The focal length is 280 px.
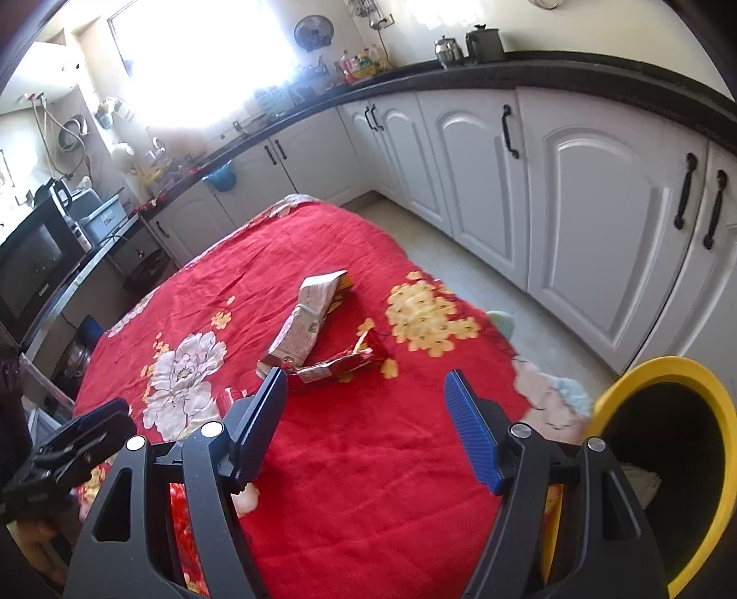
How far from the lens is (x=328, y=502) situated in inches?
6.51

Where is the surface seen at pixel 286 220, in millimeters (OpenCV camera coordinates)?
(-157, -160, 523)

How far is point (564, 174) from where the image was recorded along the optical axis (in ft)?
1.34

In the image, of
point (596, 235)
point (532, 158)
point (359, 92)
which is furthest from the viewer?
point (359, 92)

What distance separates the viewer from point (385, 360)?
234mm

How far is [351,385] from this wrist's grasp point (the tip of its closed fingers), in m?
0.11

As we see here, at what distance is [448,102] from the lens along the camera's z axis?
23.24 inches

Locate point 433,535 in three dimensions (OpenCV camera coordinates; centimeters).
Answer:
(4.2, 14.5, 12.8)

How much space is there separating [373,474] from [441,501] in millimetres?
52

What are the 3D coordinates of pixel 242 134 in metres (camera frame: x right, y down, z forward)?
(-0.853, -1.163, 1.568)

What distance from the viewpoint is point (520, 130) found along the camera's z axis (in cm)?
44.4

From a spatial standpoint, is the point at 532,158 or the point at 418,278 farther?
the point at 532,158

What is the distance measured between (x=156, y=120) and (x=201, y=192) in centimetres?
91.5

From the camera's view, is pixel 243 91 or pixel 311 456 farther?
pixel 243 91

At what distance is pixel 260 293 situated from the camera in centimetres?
37.2

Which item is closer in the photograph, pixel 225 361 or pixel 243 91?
pixel 225 361

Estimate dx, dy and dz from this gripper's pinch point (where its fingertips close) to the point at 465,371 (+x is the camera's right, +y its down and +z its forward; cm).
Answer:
(7.2, 1.4, 6.5)

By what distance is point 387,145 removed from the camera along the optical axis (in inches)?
43.77

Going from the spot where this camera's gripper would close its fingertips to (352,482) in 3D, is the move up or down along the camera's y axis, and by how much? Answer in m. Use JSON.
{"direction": "down", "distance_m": 0.091}

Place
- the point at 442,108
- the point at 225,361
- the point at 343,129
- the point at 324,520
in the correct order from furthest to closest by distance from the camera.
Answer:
the point at 343,129
the point at 442,108
the point at 225,361
the point at 324,520

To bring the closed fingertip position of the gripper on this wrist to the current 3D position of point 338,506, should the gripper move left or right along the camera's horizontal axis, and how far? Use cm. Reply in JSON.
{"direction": "left", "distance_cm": 2.1}

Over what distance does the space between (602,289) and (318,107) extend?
154.4 cm

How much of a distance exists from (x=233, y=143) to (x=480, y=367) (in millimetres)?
2039

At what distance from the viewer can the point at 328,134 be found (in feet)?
4.50

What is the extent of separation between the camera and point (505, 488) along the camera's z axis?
5.9 cm

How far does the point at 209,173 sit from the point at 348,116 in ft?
2.64

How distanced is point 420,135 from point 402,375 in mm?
889
